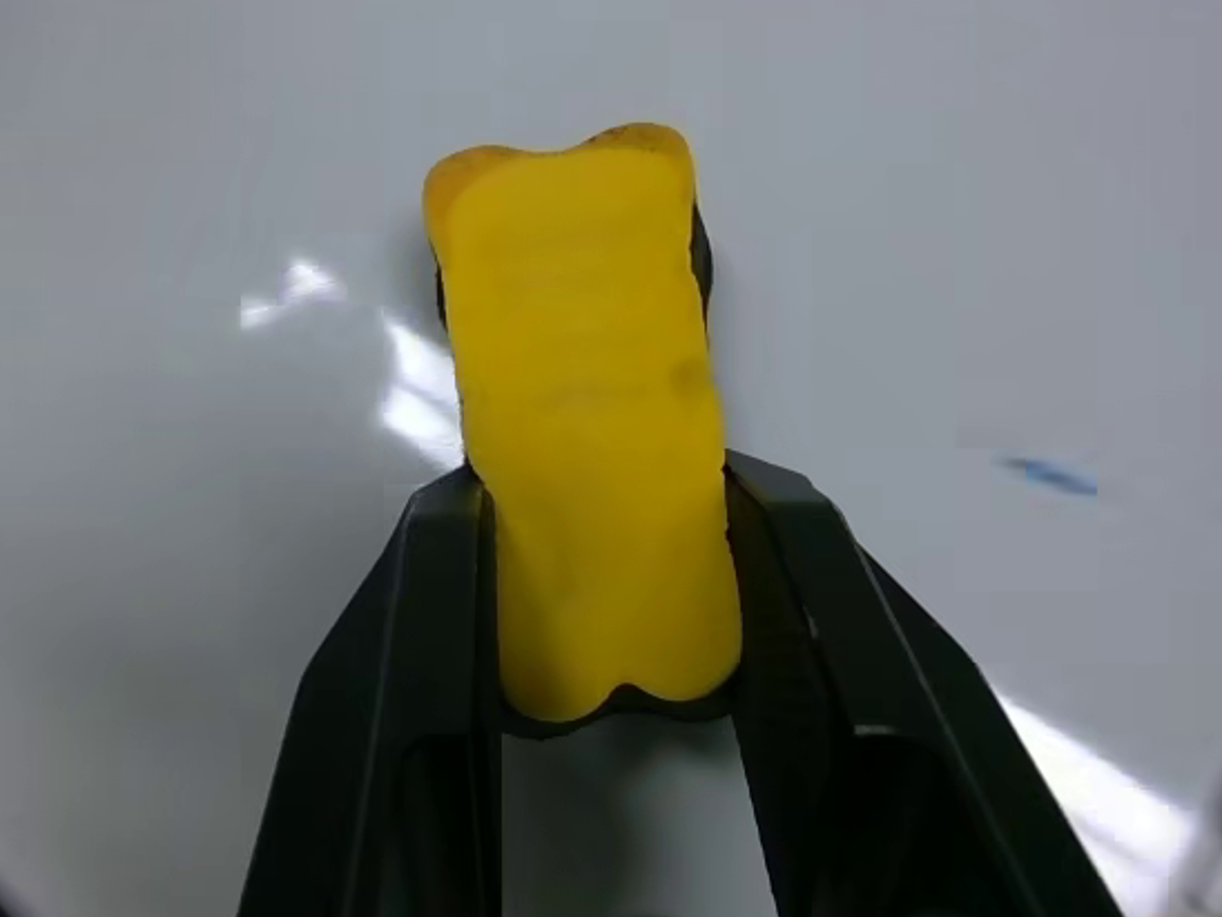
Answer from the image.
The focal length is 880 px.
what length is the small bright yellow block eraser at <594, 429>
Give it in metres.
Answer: 0.06 metres
